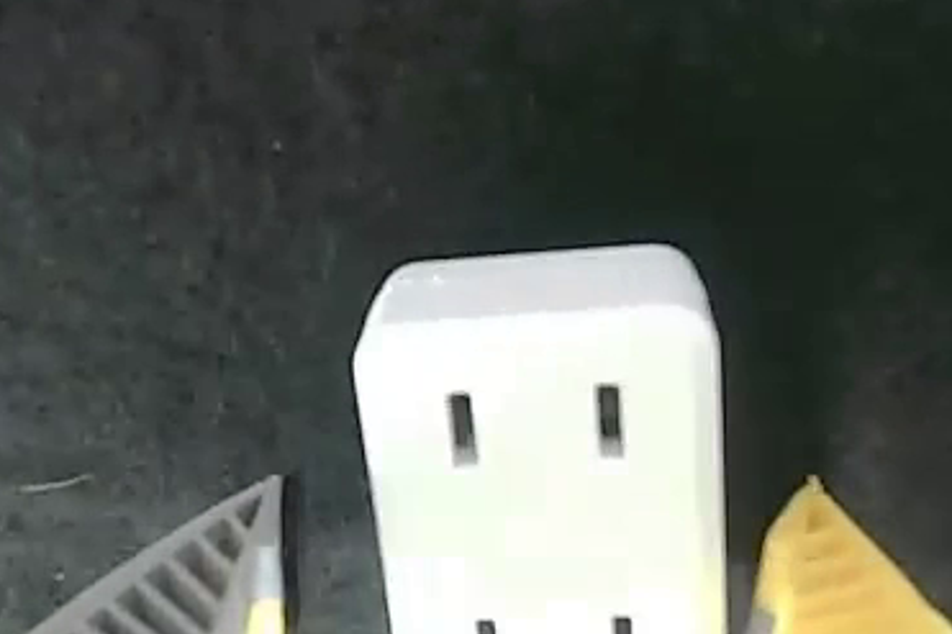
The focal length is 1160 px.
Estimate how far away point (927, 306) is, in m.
0.112
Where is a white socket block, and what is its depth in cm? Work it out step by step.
Position in the image: (532, 388)
Edges: (380, 545), (721, 524)
Size in the image = √((721 − 380)² + (545 − 524)²) = 342 px
Real size ≈ 2.9 cm
Depth = focal length × real size ÷ size in the image = 1160 × 2.9 ÷ 342 = 9.8 cm
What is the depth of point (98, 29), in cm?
11.6
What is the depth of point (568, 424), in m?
0.096
